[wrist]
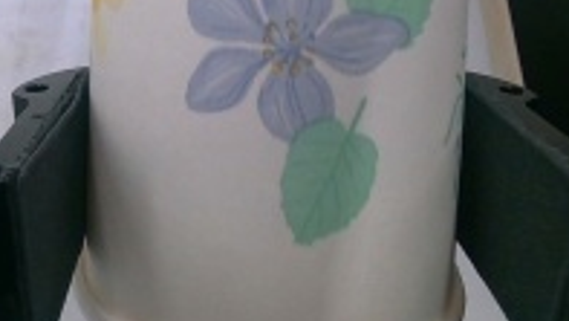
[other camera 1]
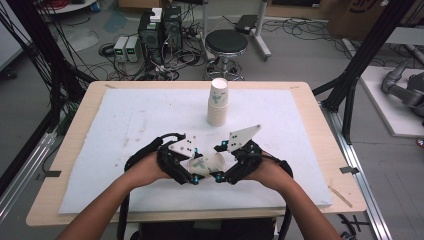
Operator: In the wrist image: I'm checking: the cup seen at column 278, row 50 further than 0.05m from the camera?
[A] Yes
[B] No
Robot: A
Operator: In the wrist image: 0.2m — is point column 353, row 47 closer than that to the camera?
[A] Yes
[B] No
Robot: A
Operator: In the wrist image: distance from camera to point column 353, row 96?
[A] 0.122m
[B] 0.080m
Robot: B
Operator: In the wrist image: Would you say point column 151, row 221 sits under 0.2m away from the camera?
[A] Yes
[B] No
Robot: A
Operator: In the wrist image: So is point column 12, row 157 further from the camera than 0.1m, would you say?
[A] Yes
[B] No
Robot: B
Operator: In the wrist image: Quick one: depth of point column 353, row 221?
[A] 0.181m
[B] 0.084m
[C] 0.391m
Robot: B
